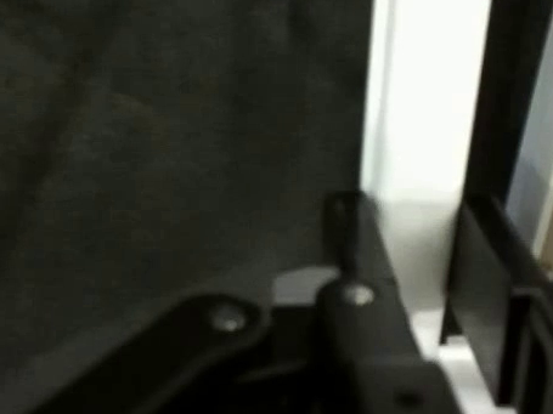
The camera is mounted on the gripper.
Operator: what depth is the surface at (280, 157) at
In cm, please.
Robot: Roughly 21.4 centimetres.
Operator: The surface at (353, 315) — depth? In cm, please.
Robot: Looks like 12.3 centimetres.
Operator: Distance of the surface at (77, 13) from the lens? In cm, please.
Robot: It's about 19.3 centimetres away.
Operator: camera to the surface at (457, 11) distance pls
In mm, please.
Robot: 145 millimetres from the camera.
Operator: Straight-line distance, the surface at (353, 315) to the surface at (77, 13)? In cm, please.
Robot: Best guess: 10.5 centimetres.
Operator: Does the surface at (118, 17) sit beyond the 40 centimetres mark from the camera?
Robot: no
